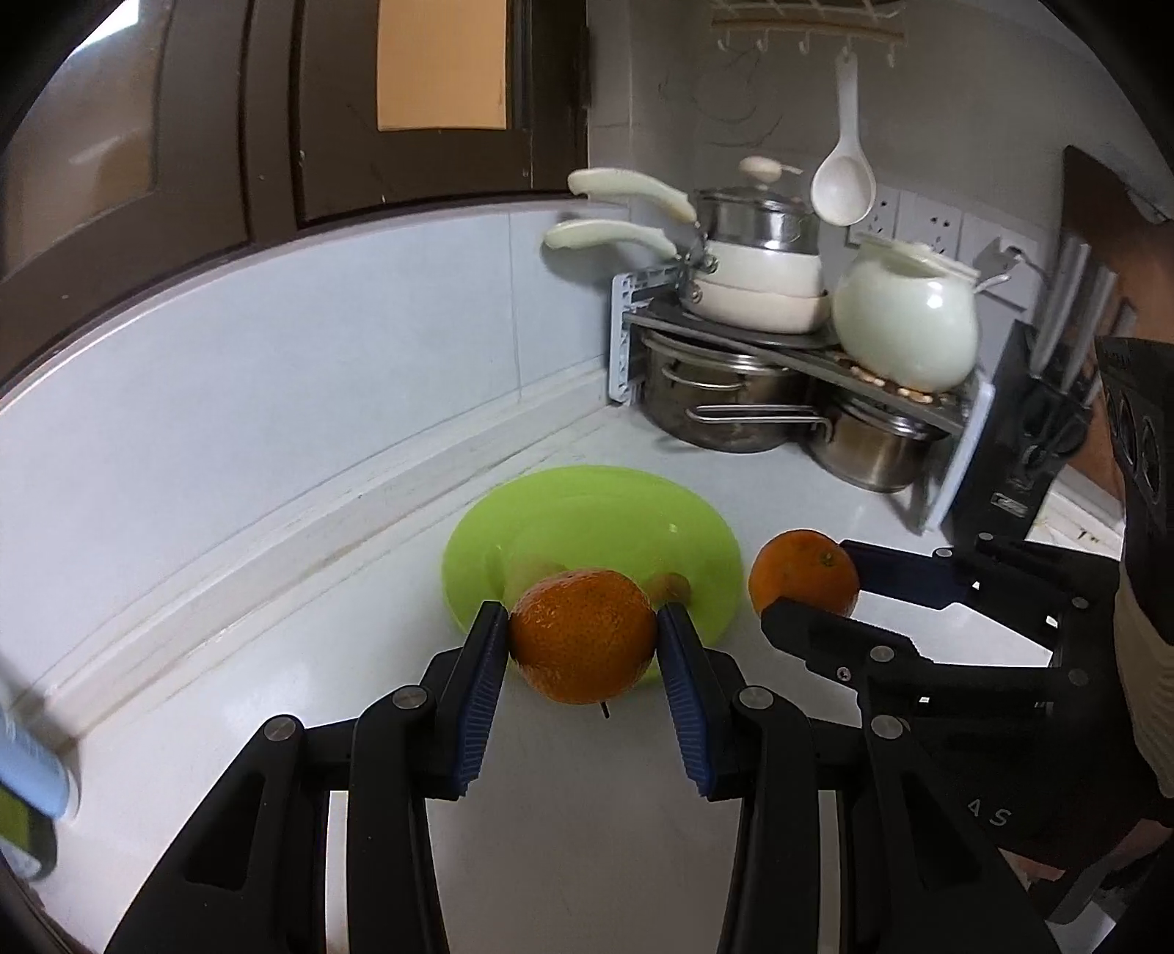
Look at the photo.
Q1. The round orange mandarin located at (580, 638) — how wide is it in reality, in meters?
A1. Roughly 0.037 meters.

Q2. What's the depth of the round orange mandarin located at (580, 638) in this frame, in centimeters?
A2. Maybe 10.4 centimeters.

